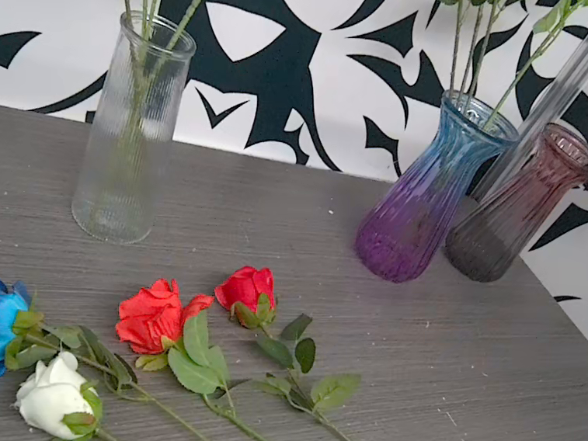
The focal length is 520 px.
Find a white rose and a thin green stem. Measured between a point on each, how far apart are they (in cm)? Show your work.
White rose: at (49, 397), depth ≈ 37.2 cm
Thin green stem: at (101, 433), depth ≈ 40.9 cm
Offset across the image ≈ 4.2 cm
Depth offset = 40.9 − 37.2 = 3.7 cm
Straight-line distance = √(offset across the image² + depth offset²) = √(4.2² + 3.7²) = 5.6 cm
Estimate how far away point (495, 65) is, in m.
0.88
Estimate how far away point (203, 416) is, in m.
0.46
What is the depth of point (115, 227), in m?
0.55
